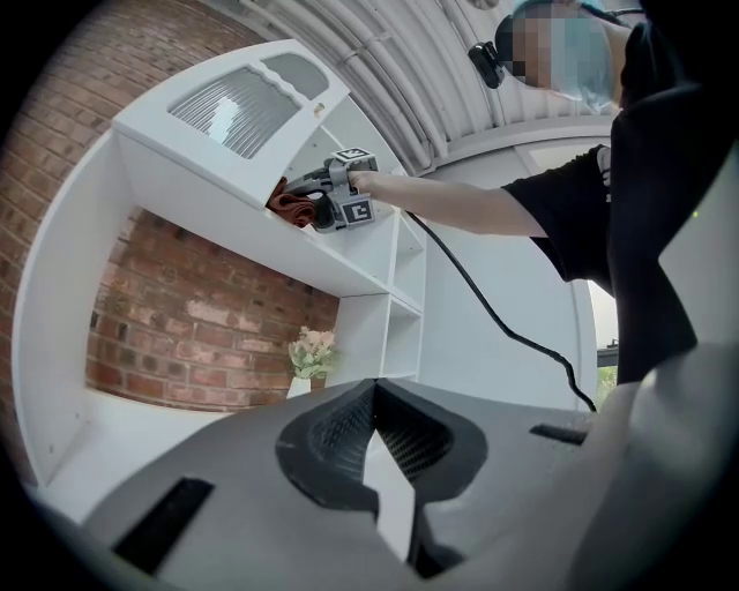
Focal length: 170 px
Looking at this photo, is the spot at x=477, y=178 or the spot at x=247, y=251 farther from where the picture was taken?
The spot at x=477, y=178.
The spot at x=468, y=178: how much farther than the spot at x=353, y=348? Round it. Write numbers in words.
Sixty-seven centimetres.
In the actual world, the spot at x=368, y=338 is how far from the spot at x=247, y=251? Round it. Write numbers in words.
Forty-three centimetres.
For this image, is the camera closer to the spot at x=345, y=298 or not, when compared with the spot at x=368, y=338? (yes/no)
No.
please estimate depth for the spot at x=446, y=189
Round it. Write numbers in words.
Twenty-five centimetres.
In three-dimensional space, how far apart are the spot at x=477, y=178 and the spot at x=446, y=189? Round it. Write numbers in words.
One hundred forty-four centimetres.
